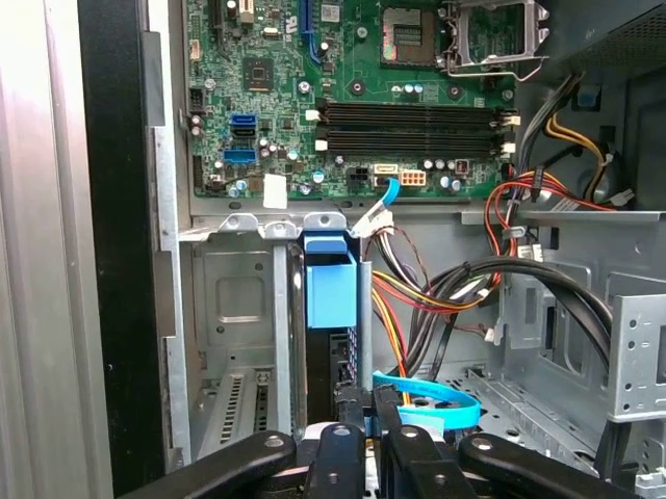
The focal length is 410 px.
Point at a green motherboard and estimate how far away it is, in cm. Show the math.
Position in the image: (327, 94)
Opposite edges: (189, 99), (512, 99)
Size in pixels = 512 - 189 = 323 px
True size: about 24.9 cm
Distance = focal length * true size / size in pixels = 410 * 24.9 / 323 = 31.6 cm
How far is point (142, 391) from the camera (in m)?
0.151
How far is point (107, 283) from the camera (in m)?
0.145
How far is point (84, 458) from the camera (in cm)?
32.6
